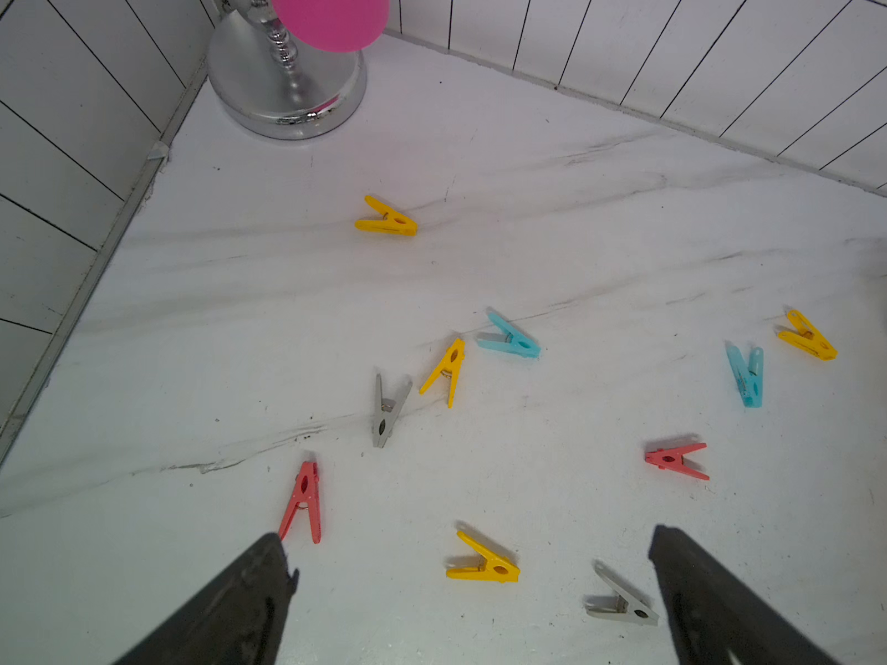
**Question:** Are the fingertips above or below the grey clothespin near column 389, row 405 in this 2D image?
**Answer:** In the 2D image, the fingertips are below the grey clothespin near column 389, row 405.

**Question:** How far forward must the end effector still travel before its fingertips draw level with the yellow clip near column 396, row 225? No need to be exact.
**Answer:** Looks like 291 mm.

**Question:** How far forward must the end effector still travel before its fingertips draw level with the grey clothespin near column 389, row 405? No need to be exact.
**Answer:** Looks like 195 mm.

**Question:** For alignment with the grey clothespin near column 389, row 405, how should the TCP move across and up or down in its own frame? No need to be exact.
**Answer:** Move the gripper 58 mm left and 107 mm down.

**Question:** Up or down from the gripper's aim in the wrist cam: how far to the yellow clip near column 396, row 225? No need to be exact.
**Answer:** Target offset 15 mm up.

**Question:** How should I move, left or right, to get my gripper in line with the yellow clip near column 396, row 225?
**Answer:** Left!

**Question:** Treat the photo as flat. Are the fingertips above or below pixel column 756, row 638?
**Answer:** In the photo, the fingertips are above pixel column 756, row 638.

